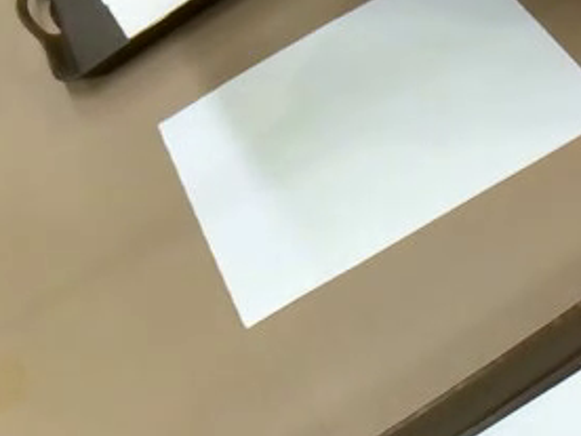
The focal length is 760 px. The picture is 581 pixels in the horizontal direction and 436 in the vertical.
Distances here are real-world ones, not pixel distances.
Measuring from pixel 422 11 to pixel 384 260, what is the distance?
0.219 meters

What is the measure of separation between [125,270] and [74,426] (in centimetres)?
12.2

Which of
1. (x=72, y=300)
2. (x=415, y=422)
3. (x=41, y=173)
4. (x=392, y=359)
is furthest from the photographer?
(x=41, y=173)

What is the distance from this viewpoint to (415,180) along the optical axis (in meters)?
0.516

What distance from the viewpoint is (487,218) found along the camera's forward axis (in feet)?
1.586

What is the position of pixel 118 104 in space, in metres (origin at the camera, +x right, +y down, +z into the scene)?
(-0.152, -0.100, 0.655)

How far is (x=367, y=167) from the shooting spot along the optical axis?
534 mm

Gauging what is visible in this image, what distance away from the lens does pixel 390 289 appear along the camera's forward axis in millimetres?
483

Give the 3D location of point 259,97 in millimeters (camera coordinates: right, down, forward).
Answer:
(-25, -95, 600)

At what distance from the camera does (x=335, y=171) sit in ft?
1.774

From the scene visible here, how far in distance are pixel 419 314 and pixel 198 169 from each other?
0.710ft

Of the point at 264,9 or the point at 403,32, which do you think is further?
the point at 264,9

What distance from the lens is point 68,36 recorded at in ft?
2.375

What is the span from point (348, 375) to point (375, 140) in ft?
0.572

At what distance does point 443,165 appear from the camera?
0.513m

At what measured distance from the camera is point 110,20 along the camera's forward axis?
2.324 feet

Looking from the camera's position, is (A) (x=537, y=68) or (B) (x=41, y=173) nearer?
(A) (x=537, y=68)

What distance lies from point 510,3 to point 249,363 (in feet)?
1.109

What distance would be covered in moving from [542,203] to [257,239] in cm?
19.7

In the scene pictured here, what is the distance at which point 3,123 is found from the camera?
0.705 meters

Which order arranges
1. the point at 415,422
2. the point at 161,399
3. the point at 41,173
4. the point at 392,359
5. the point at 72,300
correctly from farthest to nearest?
1. the point at 41,173
2. the point at 72,300
3. the point at 161,399
4. the point at 392,359
5. the point at 415,422

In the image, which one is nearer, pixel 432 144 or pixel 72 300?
pixel 432 144

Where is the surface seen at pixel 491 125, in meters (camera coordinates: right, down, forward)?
(0.139, -0.066, 0.515)
